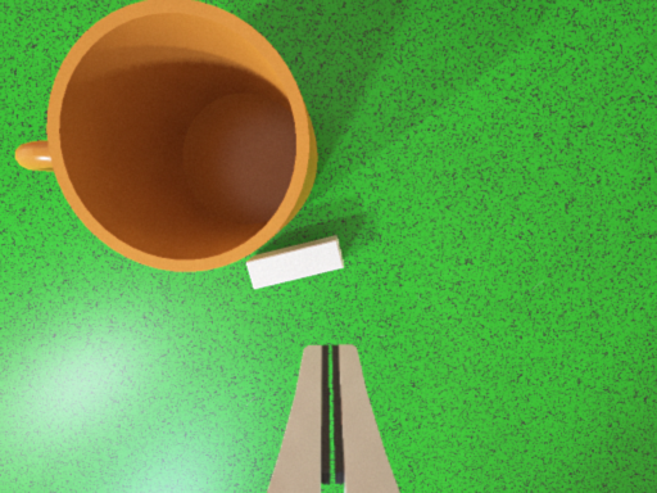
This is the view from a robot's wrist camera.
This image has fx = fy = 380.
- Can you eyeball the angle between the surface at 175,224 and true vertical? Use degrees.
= 1
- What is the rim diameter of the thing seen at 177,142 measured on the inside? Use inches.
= 3.1
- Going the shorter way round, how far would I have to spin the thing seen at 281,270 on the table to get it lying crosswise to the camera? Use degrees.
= 14
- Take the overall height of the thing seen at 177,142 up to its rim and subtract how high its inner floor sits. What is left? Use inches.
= 3.7
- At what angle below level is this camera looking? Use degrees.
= 80
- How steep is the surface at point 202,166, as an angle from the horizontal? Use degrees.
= 0
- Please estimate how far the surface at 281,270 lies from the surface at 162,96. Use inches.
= 4.1
